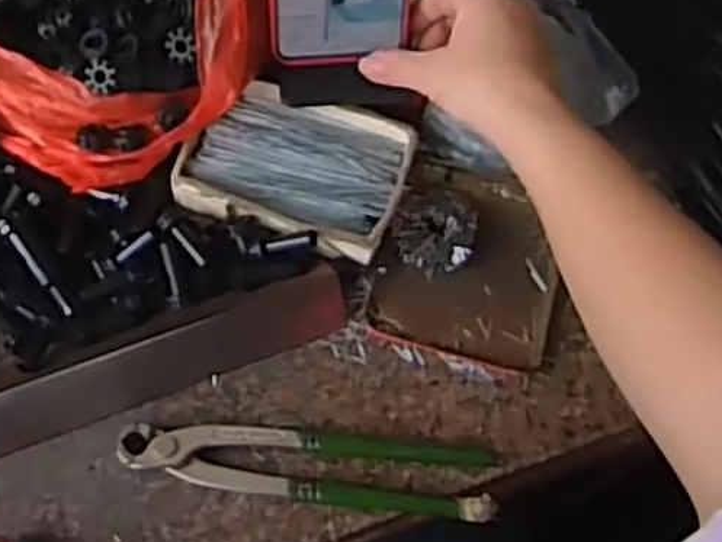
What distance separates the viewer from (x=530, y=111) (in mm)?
469

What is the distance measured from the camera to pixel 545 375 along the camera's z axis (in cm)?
54.5

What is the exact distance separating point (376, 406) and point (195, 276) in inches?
4.98

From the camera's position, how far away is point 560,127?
459 mm

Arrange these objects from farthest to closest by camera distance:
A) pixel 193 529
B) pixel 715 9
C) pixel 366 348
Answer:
pixel 715 9 > pixel 366 348 > pixel 193 529

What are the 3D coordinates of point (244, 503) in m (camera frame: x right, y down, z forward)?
(-0.063, 0.126, 0.503)

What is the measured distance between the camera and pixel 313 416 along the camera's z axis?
20.63 inches

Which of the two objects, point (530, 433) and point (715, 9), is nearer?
point (530, 433)

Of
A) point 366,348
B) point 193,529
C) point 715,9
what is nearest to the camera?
point 193,529

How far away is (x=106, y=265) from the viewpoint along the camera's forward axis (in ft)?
1.76

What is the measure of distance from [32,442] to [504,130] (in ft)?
0.99

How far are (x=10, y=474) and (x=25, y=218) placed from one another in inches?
5.70

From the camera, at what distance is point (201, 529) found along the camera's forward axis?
49.4 centimetres

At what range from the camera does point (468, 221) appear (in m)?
0.56

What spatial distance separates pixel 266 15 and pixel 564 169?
0.19 m

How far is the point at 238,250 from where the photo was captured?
530 millimetres

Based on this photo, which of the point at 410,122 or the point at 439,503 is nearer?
the point at 439,503

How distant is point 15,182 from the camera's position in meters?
0.52

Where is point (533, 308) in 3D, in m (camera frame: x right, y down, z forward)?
(0.098, 0.022, 0.557)

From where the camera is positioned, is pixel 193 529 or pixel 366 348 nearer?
pixel 193 529

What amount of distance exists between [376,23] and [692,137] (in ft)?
0.67

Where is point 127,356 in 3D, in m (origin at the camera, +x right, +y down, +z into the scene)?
(-0.131, 0.048, 0.514)

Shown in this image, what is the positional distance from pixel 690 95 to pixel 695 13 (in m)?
0.06
